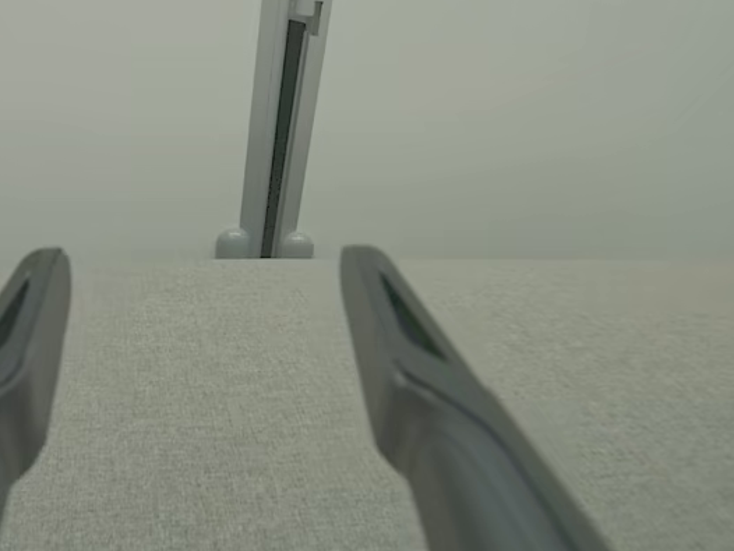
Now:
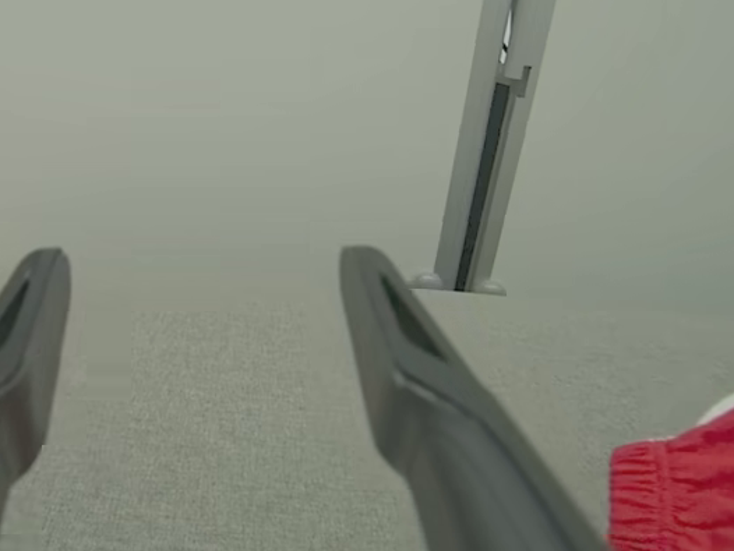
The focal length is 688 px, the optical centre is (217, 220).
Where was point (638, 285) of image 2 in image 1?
[441, 222]
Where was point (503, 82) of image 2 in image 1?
[295, 20]
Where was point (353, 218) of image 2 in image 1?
[150, 183]
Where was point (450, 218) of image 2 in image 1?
[252, 169]
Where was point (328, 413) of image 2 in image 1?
[61, 464]
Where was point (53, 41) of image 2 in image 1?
out of view
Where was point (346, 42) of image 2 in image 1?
out of view
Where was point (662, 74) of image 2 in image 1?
[452, 5]
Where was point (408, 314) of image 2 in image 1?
on the gripper
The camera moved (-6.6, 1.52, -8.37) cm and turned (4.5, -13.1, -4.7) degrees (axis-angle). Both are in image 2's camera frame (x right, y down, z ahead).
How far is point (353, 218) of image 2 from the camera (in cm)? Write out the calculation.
In image 1: (150, 183)
Lens distortion: small
Corrected for the turn = (150, 183) rotated by (-4.5, 13.1, 4.7) degrees = (309, 238)
Parallax in x = 309 - 353 = -44 px
Pixels from centre = 309 - 217 = 92 px
Depth = (focal length * move right - pixels from centre * move ahead) / parallax = (688 * (-6.6) - 92 * (-8.37)) / (-44) = (-4540.8 - (-770.04)) / (-44) = -3770.76 / (-44) = 85.7 cm
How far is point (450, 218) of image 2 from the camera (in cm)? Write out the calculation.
In image 1: (252, 169)
Lens distortion: small
Corrected for the turn = (252, 169) rotated by (-4.5, 13.1, 4.7) degrees = (416, 232)
Parallax in x = 416 - 450 = -34 px
Pixels from centre = 416 - 217 = 199 px
Depth = (focal length * move right - pixels from centre * move ahead) / parallax = (688 * (-6.6) - 199 * (-8.37)) / (-34) = (-4540.8 - (-1665.63)) / (-34) = -2875.17 / (-34) = 84.6 cm
